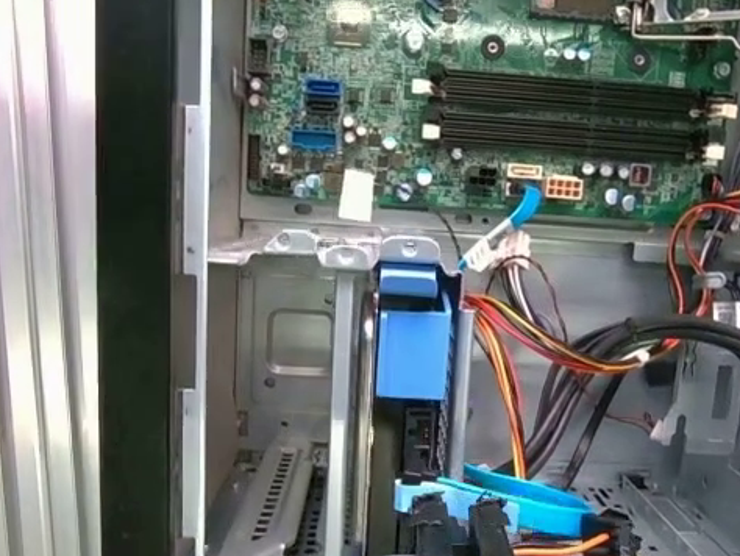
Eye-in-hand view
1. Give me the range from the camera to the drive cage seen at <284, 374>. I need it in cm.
35.0
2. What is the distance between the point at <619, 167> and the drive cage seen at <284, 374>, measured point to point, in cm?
21.2
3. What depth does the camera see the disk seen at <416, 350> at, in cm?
18.6
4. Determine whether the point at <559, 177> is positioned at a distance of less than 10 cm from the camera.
no
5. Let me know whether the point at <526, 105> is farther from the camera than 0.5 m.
no
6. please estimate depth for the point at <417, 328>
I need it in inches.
7.3
